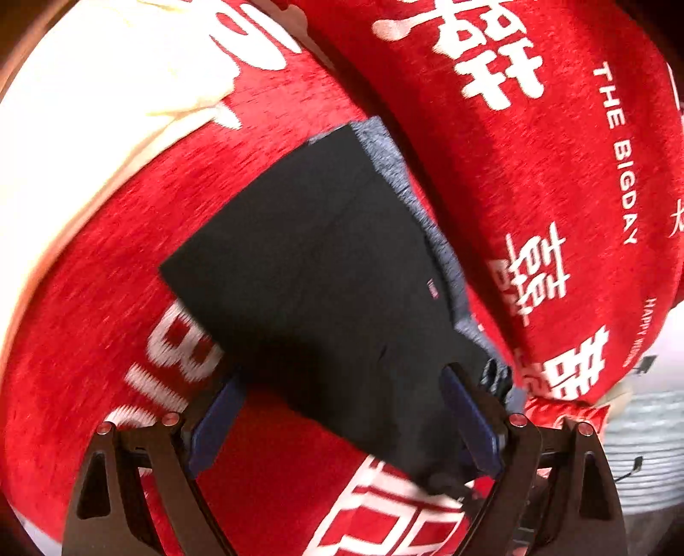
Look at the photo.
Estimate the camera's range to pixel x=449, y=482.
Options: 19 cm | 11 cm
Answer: 19 cm
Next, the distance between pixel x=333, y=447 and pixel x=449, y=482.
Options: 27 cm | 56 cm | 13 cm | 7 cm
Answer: 13 cm
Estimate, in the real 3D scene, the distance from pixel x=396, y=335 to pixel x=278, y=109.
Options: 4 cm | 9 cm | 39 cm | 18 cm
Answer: 18 cm
